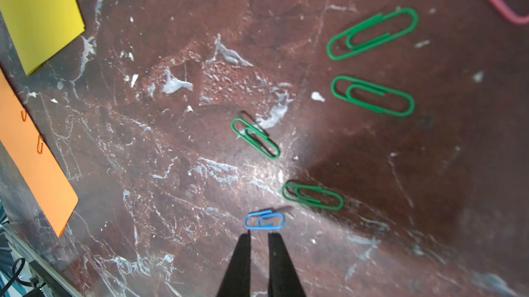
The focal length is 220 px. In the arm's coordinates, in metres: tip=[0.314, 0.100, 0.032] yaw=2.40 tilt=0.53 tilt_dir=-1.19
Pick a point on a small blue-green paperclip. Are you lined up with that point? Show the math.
Small blue-green paperclip: pixel (361, 84)
Spot straight below the gripper: (281, 212)
Error right in the picture ~ 0.032 m
Error up in the picture ~ 0.064 m
Picture right, in the arm's axes = (cos(yaw), sin(yaw)) = (cos(2.40), sin(2.40)) = (-0.737, 0.675)
Picture up, in the arm's axes = (-sin(yaw), cos(yaw)) = (-0.675, -0.737)
Move = error right * picture right + error up * picture up = 0.032 * (-0.737, 0.675) + 0.064 * (-0.675, -0.737) = (-0.067, -0.026) m
Target = tip + move = (0.314, 0.100) + (-0.067, -0.026) = (0.247, 0.074) m
Length of the move = sqrt((-0.067)**2 + (-0.026)**2) = 0.072 m
Lined up (within 0.02 m)? 0.072 >= 0.02, so no
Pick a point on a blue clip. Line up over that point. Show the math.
Blue clip: pixel (267, 214)
Spot straight below the gripper: (281, 212)
Error right in the picture ~ -0.008 m
Error up in the picture ~ -0.005 m
Picture right, in the arm's axes = (cos(yaw), sin(yaw)) = (cos(2.40), sin(2.40)) = (-0.737, 0.675)
Picture up, in the arm's axes = (-sin(yaw), cos(yaw)) = (-0.675, -0.737)
Move = error right * picture right + error up * picture up = -0.008 * (-0.737, 0.675) + (-0.005) * (-0.675, -0.737) = (0.009, -0.002) m
Target = tip + move = (0.314, 0.100) + (0.009, -0.002) = (0.323, 0.098) m
Length of the move = sqrt(0.009**2 + (-0.002)**2) = 0.009 m
Already lined up (within 0.02 m)? 0.009 < 0.02, so yes
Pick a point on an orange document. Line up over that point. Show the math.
Orange document: pixel (9, 119)
Spot straight below the gripper: (281, 212)
Error right in the picture ~ -0.408 m
Error up in the picture ~ -0.006 m (measured parallel to the ground, though from here the point appears above the landing spot)
Picture right, in the arm's axes = (cos(yaw), sin(yaw)) = (cos(2.40), sin(2.40)) = (-0.737, 0.675)
Picture up, in the arm's axes = (-sin(yaw), cos(yaw)) = (-0.675, -0.737)
Move = error right * picture right + error up * picture up = -0.408 * (-0.737, 0.675) + (-0.006) * (-0.675, -0.737) = (0.305, -0.271) m
Target = tip + move = (0.314, 0.100) + (0.305, -0.271) = (0.619, -0.171) m
Length of the move = sqrt(0.305**2 + (-0.271)**2) = 0.408 m
Already lined up (within 0.02 m)? 0.408 >= 0.02, so no
